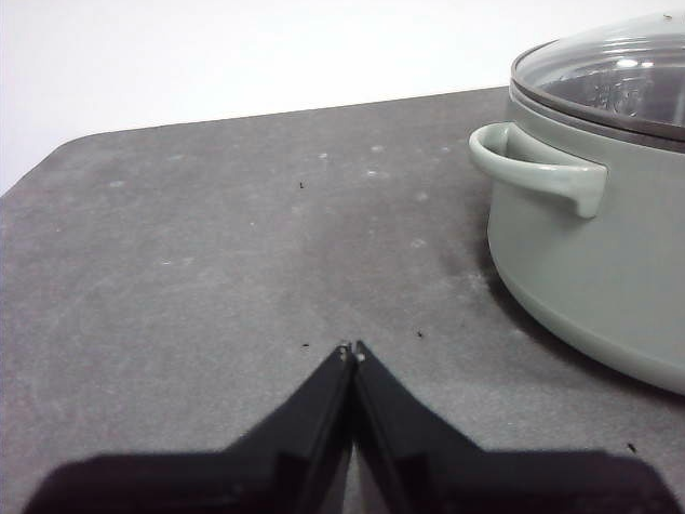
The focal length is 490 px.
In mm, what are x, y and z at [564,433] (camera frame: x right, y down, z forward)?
(109, 87, 240)

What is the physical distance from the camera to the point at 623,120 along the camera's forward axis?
0.20m

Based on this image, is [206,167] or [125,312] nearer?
[125,312]

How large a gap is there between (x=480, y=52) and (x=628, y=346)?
2.059 feet

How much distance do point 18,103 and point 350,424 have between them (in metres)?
0.79

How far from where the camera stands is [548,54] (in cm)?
31.5

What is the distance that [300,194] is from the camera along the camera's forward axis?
49.9cm

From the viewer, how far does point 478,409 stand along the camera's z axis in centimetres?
25.8

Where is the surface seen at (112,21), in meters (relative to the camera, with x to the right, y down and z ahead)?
(-0.310, -0.319, 0.673)

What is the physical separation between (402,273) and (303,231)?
11.1cm

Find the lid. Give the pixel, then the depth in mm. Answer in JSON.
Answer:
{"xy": [626, 75], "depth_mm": 344}

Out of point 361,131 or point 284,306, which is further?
point 361,131

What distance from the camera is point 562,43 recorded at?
1.073 ft

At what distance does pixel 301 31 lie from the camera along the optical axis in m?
0.70

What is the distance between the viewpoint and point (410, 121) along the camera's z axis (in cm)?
65.3

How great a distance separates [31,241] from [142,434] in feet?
0.96

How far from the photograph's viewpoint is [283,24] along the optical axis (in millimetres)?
696

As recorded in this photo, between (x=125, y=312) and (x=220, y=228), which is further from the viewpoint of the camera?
(x=220, y=228)

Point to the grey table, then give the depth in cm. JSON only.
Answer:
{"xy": [214, 237], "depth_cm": 44.1}

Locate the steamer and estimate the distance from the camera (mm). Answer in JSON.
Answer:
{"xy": [603, 246], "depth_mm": 221}
